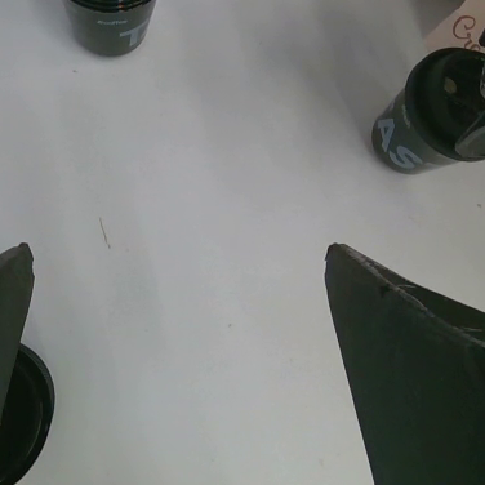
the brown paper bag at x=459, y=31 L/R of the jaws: right
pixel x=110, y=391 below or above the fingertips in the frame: below
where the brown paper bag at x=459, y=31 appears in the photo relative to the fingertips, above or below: above
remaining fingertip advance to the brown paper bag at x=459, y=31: 0.308 m
